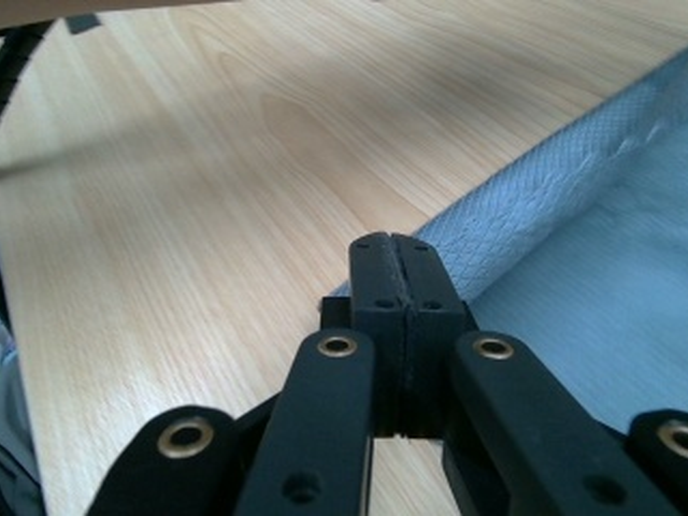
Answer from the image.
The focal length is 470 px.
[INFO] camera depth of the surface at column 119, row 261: 18.3cm.
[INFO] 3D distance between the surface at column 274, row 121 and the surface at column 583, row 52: 16.7cm.
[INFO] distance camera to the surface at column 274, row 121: 23.1cm.
